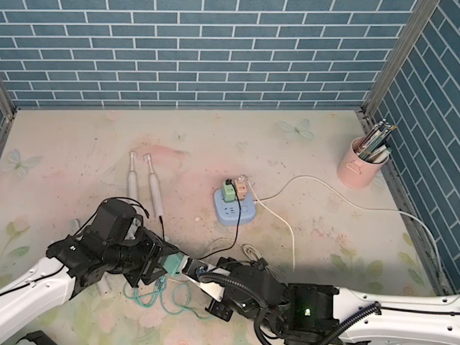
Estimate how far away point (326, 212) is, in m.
1.003
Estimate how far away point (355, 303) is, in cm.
53.4
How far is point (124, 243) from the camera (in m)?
0.687
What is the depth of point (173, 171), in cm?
108.3
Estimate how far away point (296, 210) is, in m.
1.005
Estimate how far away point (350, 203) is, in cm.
101.6
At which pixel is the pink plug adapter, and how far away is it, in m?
(241, 182), 0.961 m
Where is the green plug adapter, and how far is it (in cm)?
(228, 195), 94.9 cm
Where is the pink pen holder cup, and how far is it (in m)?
(363, 158), 1.002 m
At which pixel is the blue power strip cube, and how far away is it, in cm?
(227, 212), 96.6 cm
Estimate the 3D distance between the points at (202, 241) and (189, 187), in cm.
16.3
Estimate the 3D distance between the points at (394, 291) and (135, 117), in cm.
84.4
